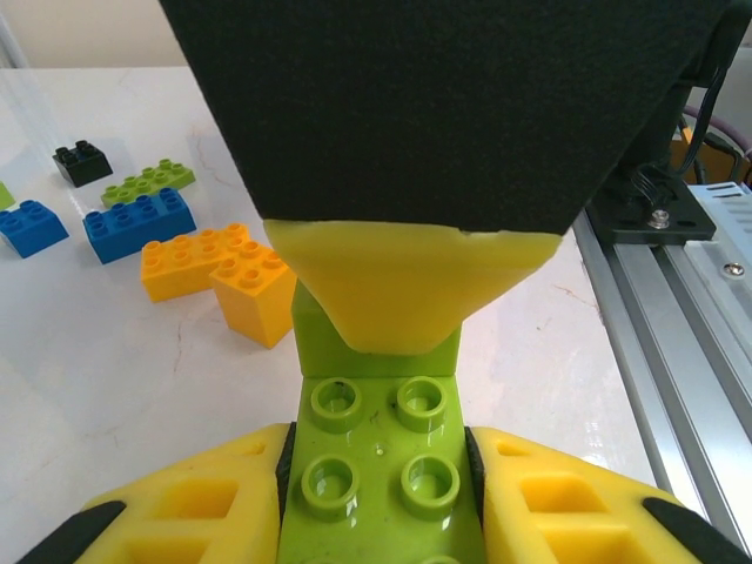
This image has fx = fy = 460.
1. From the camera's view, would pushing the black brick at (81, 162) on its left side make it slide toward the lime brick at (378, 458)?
yes
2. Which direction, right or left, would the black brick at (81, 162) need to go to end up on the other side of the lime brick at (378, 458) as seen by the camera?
right
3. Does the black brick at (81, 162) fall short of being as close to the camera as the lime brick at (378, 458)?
yes
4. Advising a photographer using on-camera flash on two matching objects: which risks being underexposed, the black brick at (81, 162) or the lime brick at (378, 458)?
the black brick
